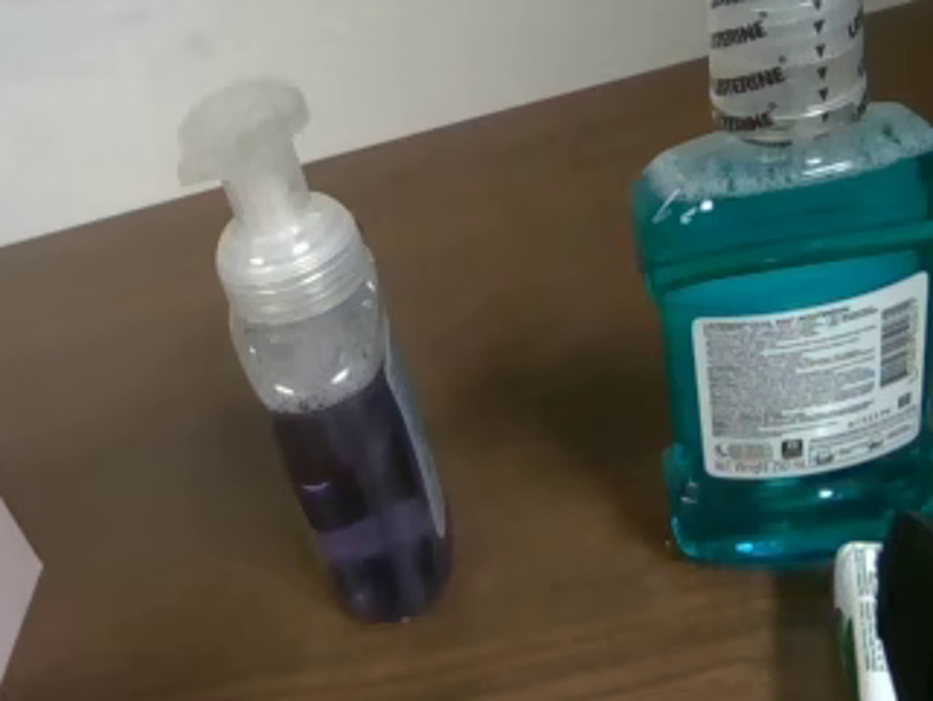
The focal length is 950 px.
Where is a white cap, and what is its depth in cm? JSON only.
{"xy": [289, 254], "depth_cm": 24.4}
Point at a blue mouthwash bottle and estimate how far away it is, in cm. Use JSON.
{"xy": [800, 210], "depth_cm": 21.6}
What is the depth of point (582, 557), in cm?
30.0
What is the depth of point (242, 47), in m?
0.594
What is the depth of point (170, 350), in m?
0.471
